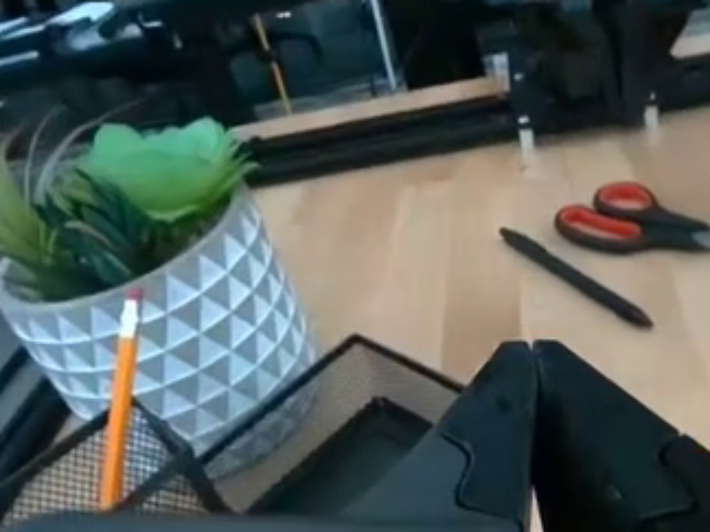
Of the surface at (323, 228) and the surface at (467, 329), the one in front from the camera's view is the surface at (467, 329).
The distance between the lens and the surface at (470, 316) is 0.436 meters.
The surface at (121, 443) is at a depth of 0.287 meters.
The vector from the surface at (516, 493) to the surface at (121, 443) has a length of 0.252 meters.
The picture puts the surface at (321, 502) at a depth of 0.346 meters.
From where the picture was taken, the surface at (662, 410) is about 0.329 meters away.
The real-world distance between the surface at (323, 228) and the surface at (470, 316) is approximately 0.187 meters.
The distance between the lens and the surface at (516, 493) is 0.062 meters.
